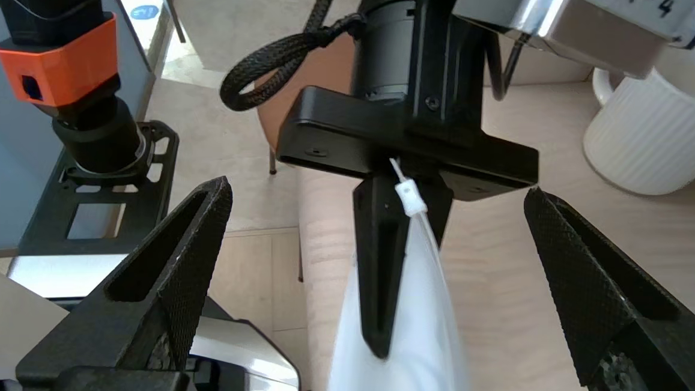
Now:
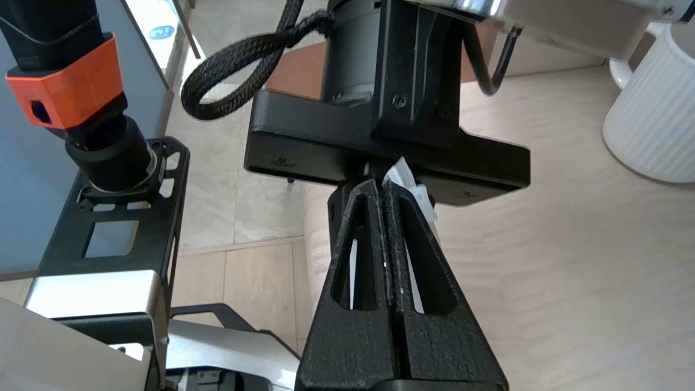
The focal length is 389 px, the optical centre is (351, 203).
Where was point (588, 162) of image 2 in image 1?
[569, 171]
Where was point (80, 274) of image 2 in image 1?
[64, 255]
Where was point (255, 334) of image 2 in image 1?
[233, 323]
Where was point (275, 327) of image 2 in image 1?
[252, 317]
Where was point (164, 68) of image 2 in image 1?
[146, 49]
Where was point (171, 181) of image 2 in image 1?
[159, 165]
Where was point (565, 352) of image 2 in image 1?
[541, 344]
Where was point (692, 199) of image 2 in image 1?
[658, 210]
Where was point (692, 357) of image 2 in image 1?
hidden
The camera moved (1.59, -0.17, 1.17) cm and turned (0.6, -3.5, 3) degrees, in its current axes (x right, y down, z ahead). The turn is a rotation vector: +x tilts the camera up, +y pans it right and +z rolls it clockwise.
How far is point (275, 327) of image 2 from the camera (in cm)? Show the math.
Same point in image 1: (252, 317)
Lens distortion: small
Without the rotation = (252, 317) rotated by (-0.6, 3.5, -3) degrees = (283, 324)
Shift in x = 283 - 275 = 8 px, too small to triangulate
Depth by eye ≈ 103.7 cm
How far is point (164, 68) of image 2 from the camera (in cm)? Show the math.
Same point in image 1: (146, 49)
Lens distortion: small
Without the rotation = (146, 49) rotated by (-0.6, 3.5, -3) degrees = (169, 68)
Shift in x = 169 - 164 = 5 px, too small to triangulate
Depth by eye ≈ 164.6 cm
